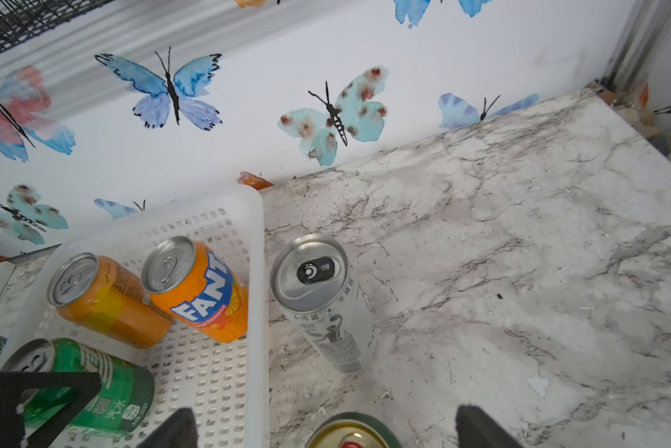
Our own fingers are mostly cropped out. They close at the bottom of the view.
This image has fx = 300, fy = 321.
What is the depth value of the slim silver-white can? 189mm
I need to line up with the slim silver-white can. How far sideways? Left by 4mm
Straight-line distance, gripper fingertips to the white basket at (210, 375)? 272mm
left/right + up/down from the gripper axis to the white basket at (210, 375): Left by 120mm, down by 168mm
